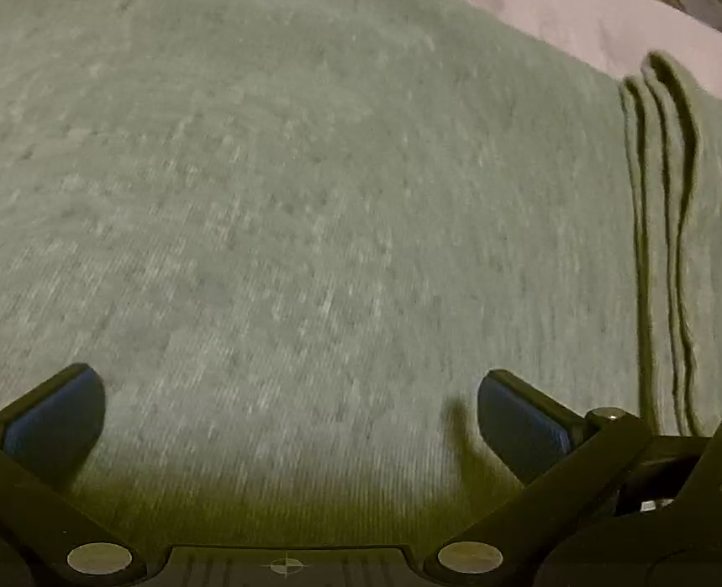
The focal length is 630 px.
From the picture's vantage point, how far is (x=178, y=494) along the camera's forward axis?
0.14 metres

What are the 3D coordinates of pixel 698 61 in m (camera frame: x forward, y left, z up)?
(0.394, -0.255, 0.162)

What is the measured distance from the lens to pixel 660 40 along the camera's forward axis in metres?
0.39

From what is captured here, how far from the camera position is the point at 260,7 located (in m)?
0.22

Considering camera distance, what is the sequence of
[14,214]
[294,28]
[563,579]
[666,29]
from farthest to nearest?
1. [666,29]
2. [294,28]
3. [14,214]
4. [563,579]

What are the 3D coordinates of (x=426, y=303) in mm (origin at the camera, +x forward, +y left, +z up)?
(188, -20, -3)

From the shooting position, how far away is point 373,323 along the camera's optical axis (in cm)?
17.9

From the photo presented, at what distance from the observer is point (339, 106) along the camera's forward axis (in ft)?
0.69

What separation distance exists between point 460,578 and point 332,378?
0.10 meters

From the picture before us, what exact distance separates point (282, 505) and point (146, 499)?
0.106 ft

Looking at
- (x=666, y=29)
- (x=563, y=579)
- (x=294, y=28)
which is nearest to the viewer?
(x=563, y=579)

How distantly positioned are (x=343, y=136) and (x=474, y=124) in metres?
0.06

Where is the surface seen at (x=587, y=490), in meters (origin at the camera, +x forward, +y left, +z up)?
(0.080, -0.031, -0.027)

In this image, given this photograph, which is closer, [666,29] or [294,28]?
[294,28]

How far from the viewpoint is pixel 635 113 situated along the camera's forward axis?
0.26 m

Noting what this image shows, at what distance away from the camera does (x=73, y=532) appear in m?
0.07

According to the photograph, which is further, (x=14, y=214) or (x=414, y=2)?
(x=414, y=2)

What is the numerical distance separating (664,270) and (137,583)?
0.22m

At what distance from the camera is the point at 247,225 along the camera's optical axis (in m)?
0.18

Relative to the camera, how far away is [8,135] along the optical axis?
6.44 inches

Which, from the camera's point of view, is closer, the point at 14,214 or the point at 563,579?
the point at 563,579

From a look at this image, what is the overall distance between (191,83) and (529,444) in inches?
6.10

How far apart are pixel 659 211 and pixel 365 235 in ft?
0.42
